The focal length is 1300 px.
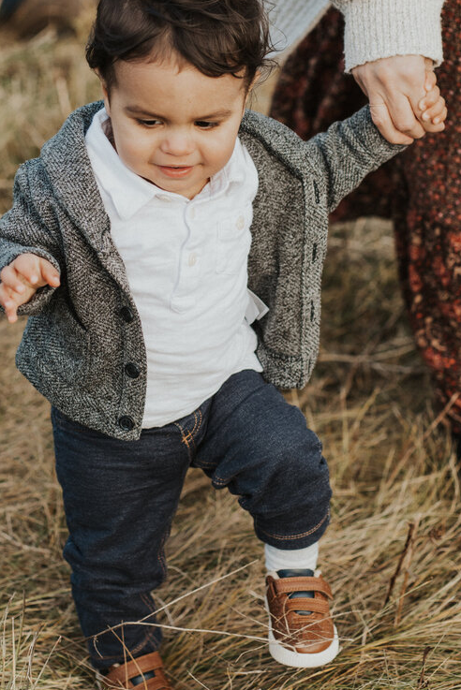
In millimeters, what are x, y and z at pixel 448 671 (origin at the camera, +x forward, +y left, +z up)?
(1934, -318, -478)

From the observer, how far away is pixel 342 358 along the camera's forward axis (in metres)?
2.58

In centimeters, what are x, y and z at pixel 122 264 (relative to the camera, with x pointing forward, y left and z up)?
(160, 13, 10)

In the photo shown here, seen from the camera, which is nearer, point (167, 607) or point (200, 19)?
point (200, 19)

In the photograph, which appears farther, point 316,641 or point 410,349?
point 410,349

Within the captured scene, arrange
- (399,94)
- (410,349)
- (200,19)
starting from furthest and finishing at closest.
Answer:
(410,349) > (399,94) > (200,19)

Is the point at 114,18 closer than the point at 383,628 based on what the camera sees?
Yes

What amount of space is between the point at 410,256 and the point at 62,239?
2.63 feet

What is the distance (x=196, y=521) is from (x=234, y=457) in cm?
48

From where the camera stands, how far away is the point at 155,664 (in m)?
1.89

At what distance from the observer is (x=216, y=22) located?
1.48 m

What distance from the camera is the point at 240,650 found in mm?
1999

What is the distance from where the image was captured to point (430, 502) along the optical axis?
2286mm

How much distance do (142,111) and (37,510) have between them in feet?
2.98

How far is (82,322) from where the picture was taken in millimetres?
1661

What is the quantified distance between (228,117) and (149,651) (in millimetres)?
803

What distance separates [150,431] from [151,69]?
503 millimetres

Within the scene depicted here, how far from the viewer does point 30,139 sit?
3087mm

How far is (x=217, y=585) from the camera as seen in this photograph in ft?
6.86

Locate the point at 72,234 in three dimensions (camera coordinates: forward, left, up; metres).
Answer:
(1.60, 0.20, 0.14)

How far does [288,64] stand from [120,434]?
2.89 ft

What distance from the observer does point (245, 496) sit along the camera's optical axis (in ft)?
5.89

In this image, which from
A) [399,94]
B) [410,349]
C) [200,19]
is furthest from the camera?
[410,349]
